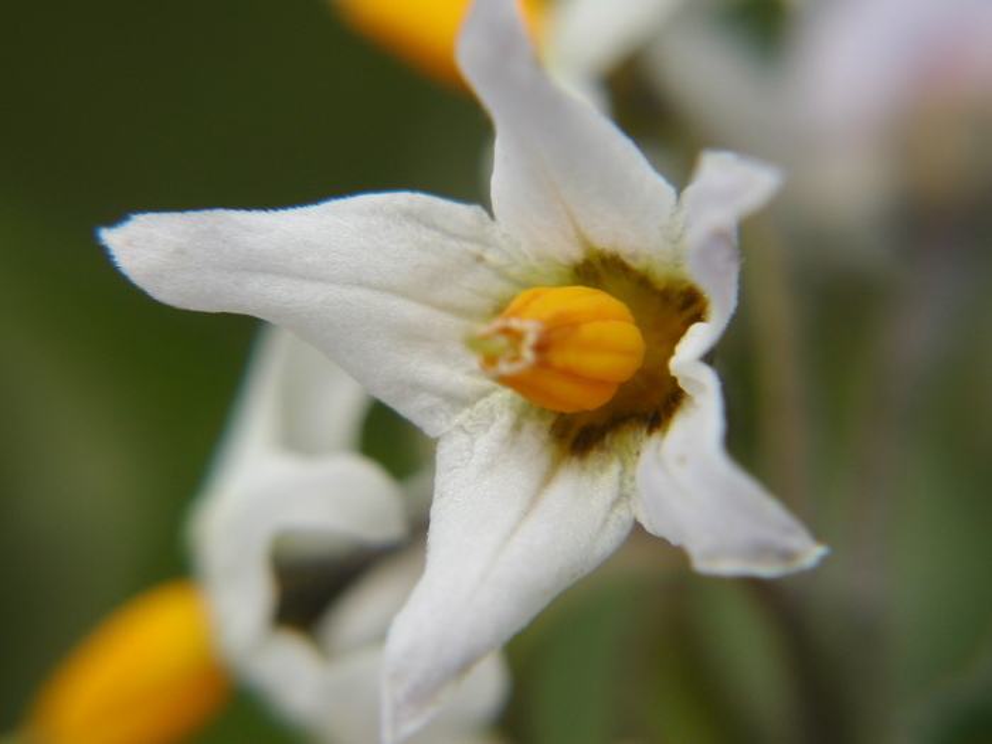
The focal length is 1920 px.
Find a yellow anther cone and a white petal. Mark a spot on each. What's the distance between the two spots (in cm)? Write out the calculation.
Yellow anther cone: at (563, 347), depth ~ 4.8 cm
White petal: at (343, 284), depth ~ 5.0 cm
Offset in the image plane ~ 0.6 cm
Depth offset = 5.0 - 4.8 = 0.2 cm
Total distance = sqrt(offset in the image plane**2 + depth offset**2) = sqrt(0.6**2 + 0.2**2) = 0.6 cm
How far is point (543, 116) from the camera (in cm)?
4.8
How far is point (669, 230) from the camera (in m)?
0.049
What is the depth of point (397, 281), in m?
0.050
